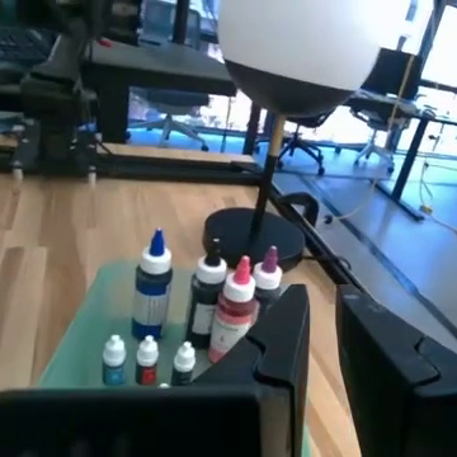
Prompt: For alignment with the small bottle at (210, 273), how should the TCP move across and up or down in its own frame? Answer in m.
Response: The gripper should go 0.080 metres left and 0.115 metres down.

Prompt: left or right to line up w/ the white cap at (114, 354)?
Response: Pretty sure it's left.

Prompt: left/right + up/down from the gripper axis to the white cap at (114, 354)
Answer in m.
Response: The in-plane displacement from the gripper axis to the white cap at (114, 354) amounts to 0.154 metres left and 0.163 metres down.

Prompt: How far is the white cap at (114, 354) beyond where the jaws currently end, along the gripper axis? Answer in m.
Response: Something like 0.190 metres.

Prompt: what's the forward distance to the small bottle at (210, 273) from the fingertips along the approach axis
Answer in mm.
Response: 247 millimetres forward.

